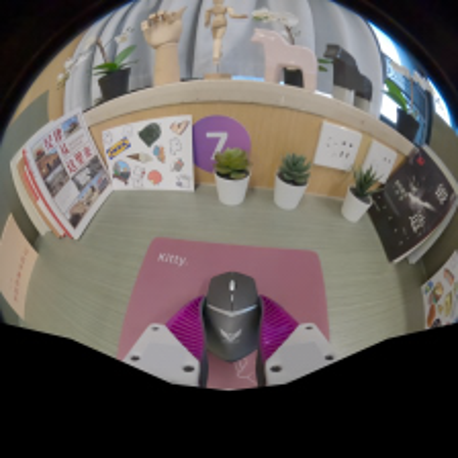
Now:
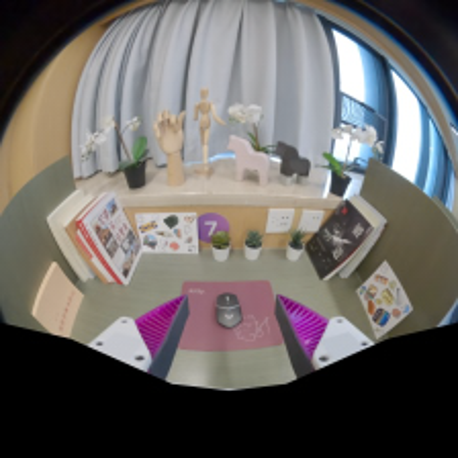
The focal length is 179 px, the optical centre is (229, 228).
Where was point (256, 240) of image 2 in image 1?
[298, 171]
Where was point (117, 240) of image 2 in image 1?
[69, 170]
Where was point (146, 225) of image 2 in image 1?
[115, 147]
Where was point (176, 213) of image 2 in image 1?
[158, 120]
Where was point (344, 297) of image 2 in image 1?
[411, 295]
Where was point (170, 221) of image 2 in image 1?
[148, 135]
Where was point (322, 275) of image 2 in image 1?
[392, 254]
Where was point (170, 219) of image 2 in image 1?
[148, 131]
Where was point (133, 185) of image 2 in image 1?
[109, 96]
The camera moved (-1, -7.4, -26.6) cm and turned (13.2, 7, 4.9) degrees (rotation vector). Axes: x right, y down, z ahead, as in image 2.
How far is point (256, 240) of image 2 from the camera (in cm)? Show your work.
Same point in image 1: (298, 171)
Lens distortion: too large to triangulate
Depth by eye ≈ 56.5 cm
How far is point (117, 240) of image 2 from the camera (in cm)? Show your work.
Same point in image 1: (69, 170)
Lens distortion: too large to triangulate
Depth by eye ≈ 46.7 cm
